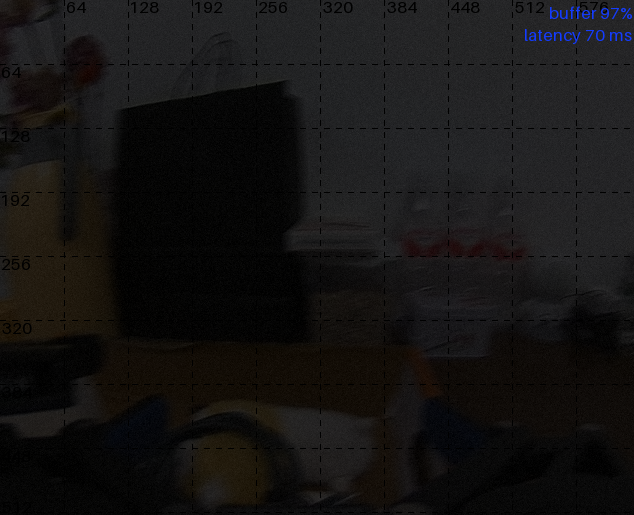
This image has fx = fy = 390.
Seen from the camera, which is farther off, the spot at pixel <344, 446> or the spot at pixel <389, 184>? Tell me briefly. Probably the spot at pixel <389, 184>.
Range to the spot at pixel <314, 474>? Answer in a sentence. Its depth is about 8.4 inches.
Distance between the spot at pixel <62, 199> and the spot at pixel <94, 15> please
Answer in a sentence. I get 19.1 inches.
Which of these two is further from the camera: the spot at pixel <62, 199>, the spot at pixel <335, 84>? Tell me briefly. The spot at pixel <335, 84>, I'd say.
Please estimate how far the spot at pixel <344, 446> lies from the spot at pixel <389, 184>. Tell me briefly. About 16.1 inches apart.
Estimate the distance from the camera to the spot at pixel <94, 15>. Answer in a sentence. It's roughly 21.4 inches from the lens.
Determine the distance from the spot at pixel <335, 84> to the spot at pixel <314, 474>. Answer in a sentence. The distance is about 19.9 inches.
